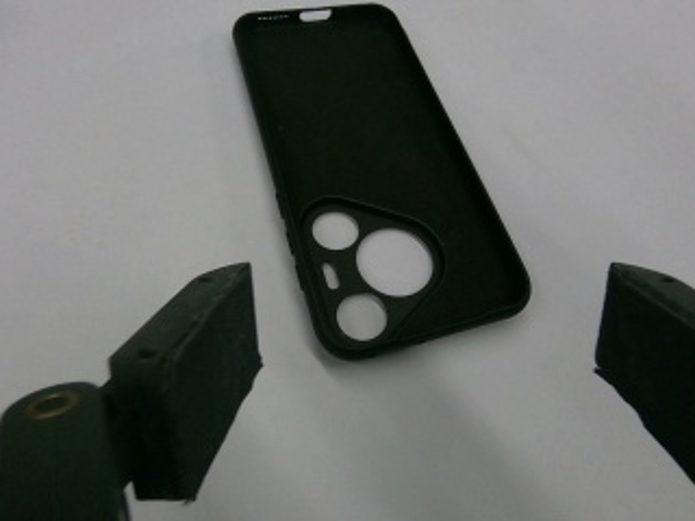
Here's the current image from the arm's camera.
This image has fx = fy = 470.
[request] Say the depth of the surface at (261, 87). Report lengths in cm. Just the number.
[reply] 21.1
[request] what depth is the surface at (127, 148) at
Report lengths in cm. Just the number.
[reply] 19.3
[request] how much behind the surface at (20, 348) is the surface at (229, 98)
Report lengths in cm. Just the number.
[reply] 5.3
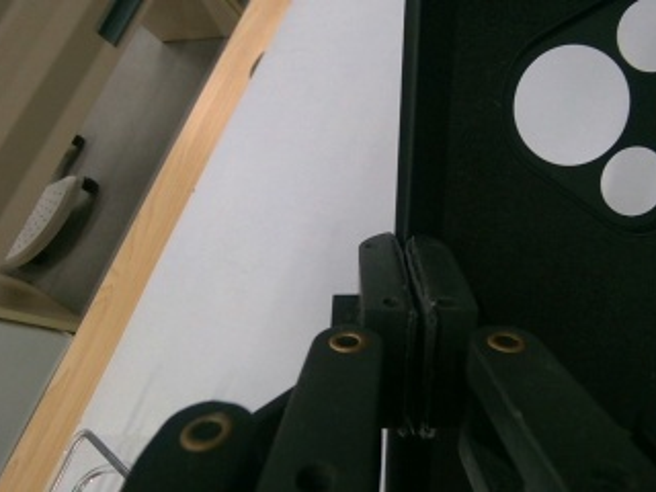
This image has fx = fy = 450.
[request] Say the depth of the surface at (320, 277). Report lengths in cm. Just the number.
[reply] 28.4
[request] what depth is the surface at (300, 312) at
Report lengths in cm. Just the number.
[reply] 28.3
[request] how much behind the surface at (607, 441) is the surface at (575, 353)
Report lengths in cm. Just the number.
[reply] 4.7
